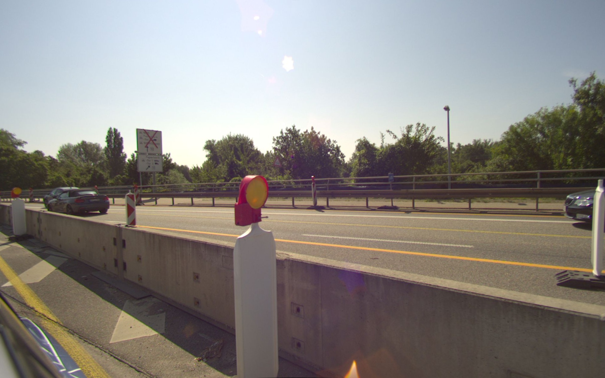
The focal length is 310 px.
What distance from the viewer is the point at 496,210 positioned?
37.6ft

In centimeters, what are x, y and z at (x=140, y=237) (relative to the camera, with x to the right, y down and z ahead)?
(-503, 155, 1005)

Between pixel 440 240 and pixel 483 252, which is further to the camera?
pixel 440 240

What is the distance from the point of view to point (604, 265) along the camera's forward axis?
3999mm

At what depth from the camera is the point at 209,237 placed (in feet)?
29.9

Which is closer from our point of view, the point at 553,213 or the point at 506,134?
the point at 553,213

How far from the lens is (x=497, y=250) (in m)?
6.08

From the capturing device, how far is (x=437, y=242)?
7.03 meters

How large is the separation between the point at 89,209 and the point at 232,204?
8.26 m

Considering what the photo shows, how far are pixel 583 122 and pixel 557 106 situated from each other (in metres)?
1.20

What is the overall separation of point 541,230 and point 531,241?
57.0 inches

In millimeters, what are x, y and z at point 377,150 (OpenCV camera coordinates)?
(4958, -2262, 19643)

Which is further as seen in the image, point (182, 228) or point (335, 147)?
point (335, 147)

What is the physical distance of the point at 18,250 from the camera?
8.48 m

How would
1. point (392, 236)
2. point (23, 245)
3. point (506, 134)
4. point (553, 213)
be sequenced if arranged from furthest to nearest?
point (506, 134) → point (553, 213) → point (23, 245) → point (392, 236)

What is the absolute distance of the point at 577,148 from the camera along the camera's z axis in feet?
45.3

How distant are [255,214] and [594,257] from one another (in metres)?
12.5

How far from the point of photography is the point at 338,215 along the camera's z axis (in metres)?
13.1

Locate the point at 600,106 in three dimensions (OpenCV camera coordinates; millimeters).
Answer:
(12878, -3350, 13397)

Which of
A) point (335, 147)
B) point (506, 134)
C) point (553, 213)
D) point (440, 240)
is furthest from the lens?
point (335, 147)

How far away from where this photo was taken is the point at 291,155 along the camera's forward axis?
2753cm

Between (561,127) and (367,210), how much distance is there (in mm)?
9065

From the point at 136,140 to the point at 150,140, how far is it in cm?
149
